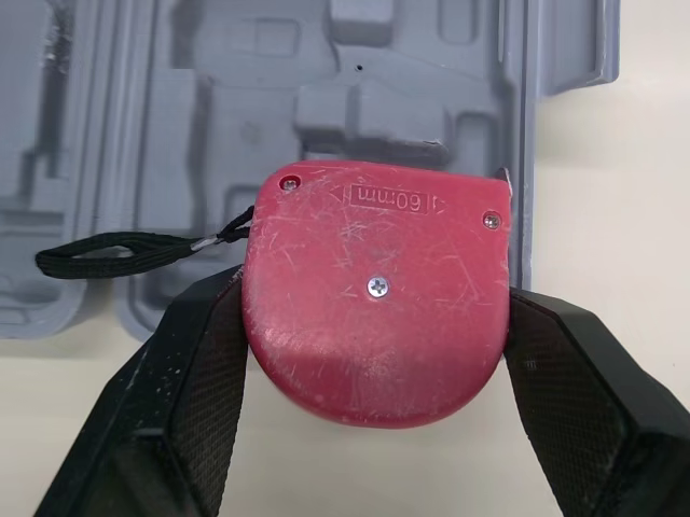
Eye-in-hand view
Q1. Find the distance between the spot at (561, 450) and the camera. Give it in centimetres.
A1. around 7 cm

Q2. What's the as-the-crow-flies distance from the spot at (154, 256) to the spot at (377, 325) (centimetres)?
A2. around 6 cm

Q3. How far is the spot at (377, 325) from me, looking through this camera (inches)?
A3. around 3 in

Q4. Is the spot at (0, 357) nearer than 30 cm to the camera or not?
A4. yep

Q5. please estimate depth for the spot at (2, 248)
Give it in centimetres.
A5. around 13 cm

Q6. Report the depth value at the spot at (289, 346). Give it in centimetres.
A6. around 8 cm

